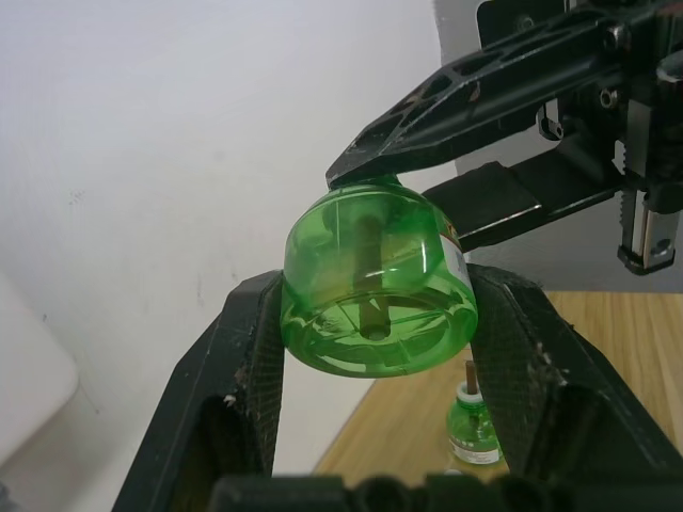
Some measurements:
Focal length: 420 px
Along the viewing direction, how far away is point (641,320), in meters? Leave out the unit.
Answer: 0.433
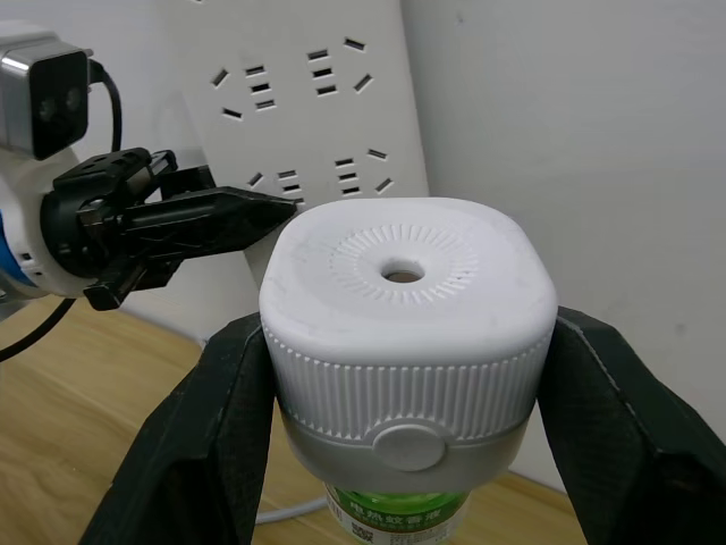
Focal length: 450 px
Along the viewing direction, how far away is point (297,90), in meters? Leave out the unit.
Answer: 0.189
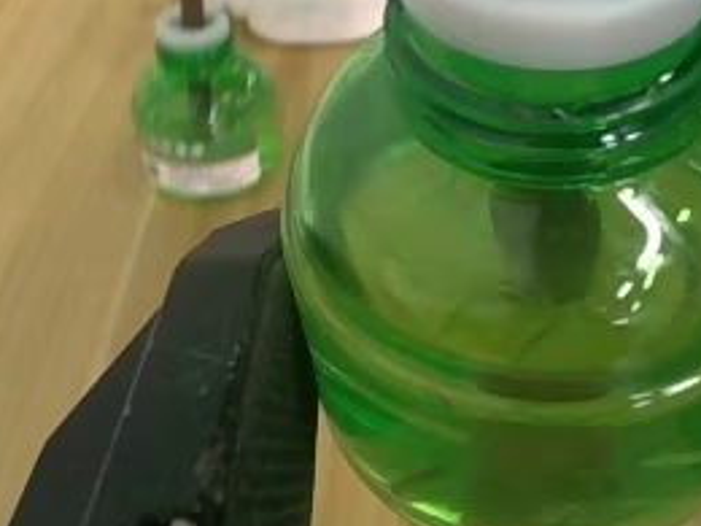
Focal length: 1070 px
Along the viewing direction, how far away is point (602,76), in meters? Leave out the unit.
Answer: 0.063
